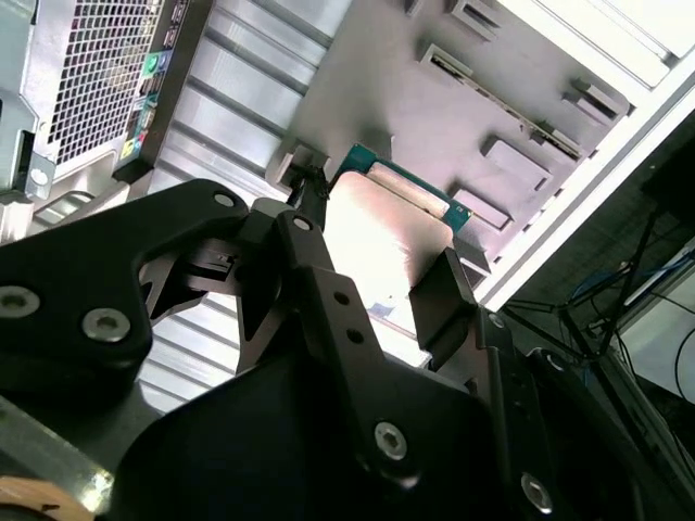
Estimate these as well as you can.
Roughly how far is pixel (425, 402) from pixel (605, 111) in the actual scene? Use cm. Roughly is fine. 31 cm
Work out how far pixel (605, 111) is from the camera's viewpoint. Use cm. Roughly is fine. 31 cm
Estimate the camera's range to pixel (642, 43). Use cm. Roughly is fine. 31 cm
